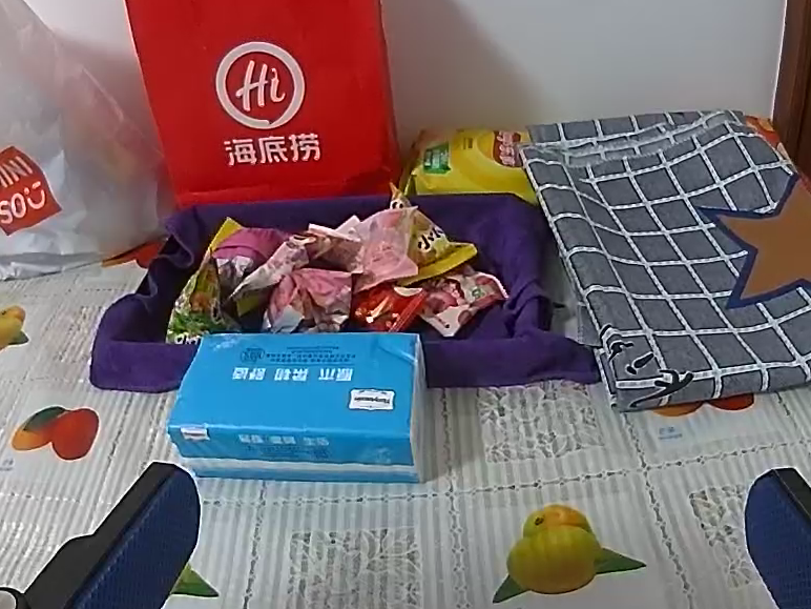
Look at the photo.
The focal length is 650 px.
If the camera panned left, would the blue box at pixel 264,406's distance from the centre of the view grow?
=> No
If a gripper carried one of them right in front of its camera, which would leave more of the scene visible, the red bag at pixel 264,69 or the blue box at pixel 264,406?
=> The blue box
Is this statement false or true: the red bag at pixel 264,69 is larger than the blue box at pixel 264,406 in real life?
=> True
